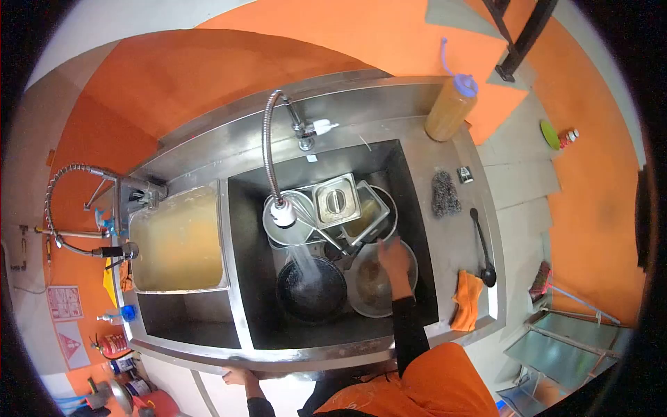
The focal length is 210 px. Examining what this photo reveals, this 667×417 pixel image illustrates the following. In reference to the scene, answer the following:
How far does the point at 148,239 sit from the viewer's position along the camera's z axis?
2.196 ft

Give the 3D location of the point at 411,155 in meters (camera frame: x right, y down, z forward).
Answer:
(0.235, -0.172, 0.533)

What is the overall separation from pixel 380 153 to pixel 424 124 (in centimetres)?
17.4

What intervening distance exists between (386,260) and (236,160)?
0.498 m

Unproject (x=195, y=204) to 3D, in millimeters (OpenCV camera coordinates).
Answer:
(-538, -54, 765)

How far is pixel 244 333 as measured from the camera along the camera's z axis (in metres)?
0.496

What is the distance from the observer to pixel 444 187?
0.471m

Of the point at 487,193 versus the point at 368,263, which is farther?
the point at 368,263

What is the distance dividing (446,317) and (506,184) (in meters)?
1.074

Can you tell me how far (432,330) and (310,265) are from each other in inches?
18.19

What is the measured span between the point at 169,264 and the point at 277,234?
511 mm

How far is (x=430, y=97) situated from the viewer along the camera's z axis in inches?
19.78

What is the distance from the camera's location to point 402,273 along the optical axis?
1.448 ft

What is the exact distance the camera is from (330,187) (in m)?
0.761

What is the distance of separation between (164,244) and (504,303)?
4.084 ft

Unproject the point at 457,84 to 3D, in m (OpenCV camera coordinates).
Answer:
(0.271, -0.274, 0.311)

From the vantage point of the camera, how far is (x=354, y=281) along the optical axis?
0.738 m

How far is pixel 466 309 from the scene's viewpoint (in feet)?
1.361

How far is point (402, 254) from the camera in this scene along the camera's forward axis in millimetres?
487
